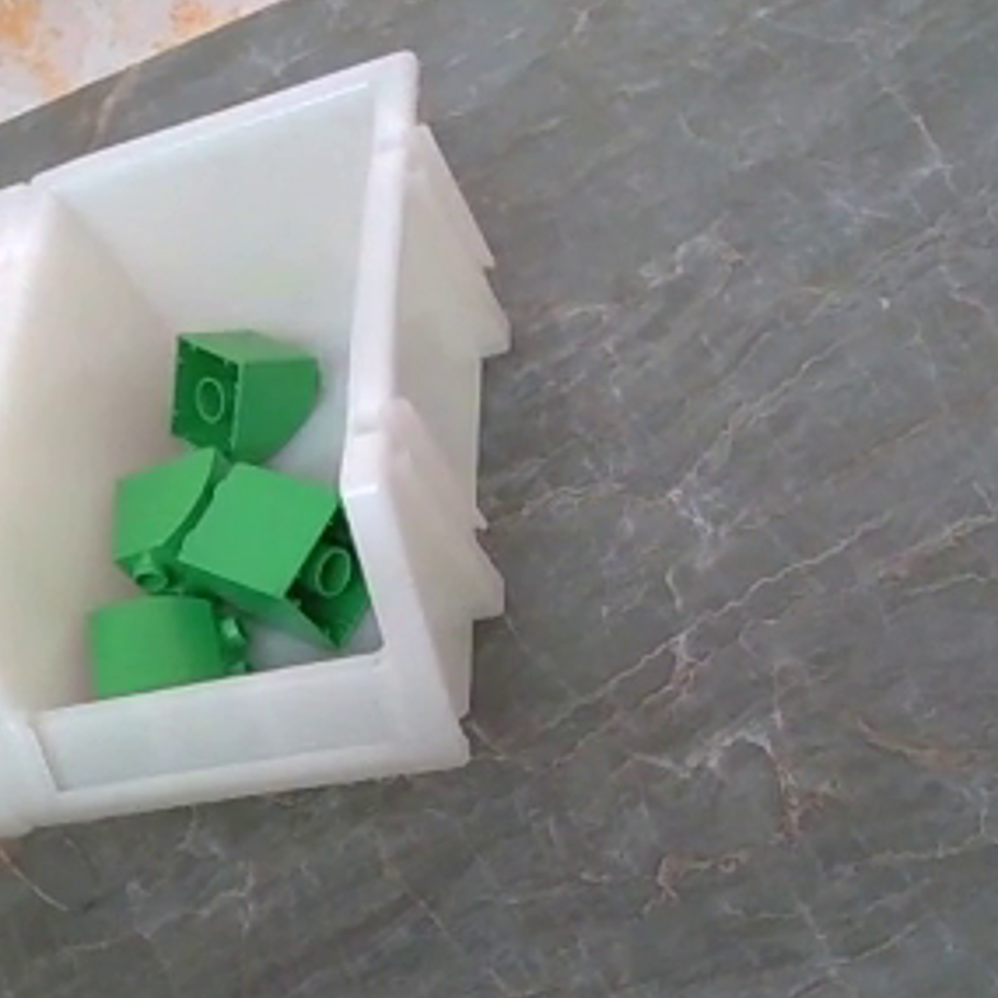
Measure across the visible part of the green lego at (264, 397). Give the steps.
Real size ≈ 4.1 cm
Edge pixels: (176, 397), (316, 397)
Size in the image = 316 − 176 = 140 px
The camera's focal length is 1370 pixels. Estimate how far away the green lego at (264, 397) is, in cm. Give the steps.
Distance = focal length × real size / size in the image = 1370 × 4.1 / 140 = 40.1 cm
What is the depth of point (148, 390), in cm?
41.0
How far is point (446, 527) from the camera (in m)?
0.316
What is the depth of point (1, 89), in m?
0.579
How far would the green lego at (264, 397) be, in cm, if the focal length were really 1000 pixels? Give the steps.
Distance = focal length × real size / size in the image = 1000 × 4.1 / 140 = 29.3 cm
